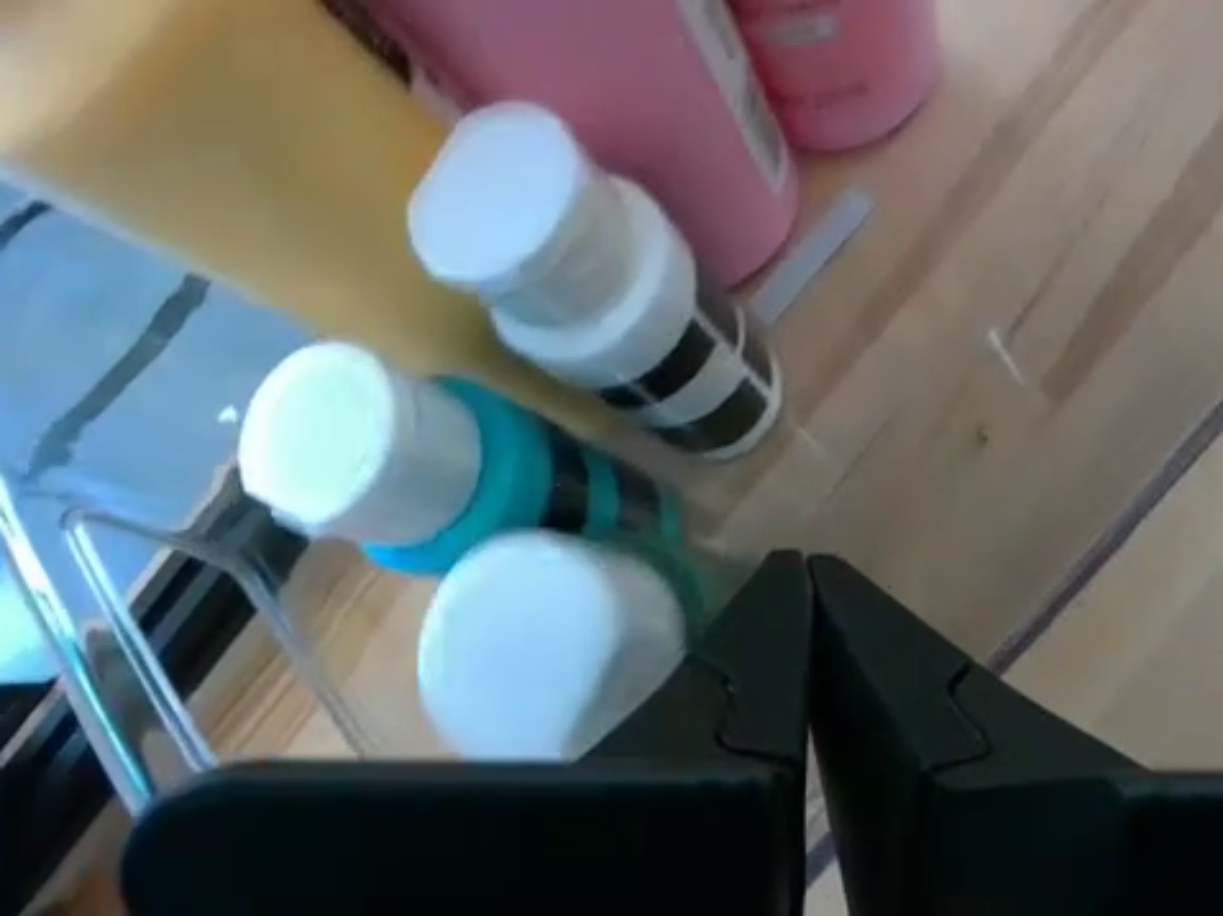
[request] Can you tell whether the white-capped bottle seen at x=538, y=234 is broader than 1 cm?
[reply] yes
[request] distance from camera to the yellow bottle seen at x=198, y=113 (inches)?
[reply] 3.9 in
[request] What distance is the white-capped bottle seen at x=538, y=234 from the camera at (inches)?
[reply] 4.4 in
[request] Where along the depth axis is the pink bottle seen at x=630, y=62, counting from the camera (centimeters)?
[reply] 13.7 cm
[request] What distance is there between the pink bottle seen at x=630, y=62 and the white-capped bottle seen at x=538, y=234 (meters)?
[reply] 0.045 m
